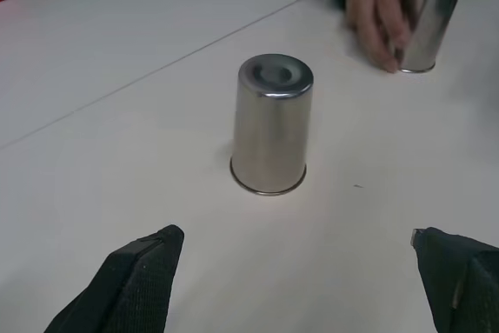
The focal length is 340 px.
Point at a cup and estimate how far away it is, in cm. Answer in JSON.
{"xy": [272, 124], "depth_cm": 21.9}
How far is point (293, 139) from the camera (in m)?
0.231
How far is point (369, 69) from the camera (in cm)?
35.9
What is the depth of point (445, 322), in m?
0.081
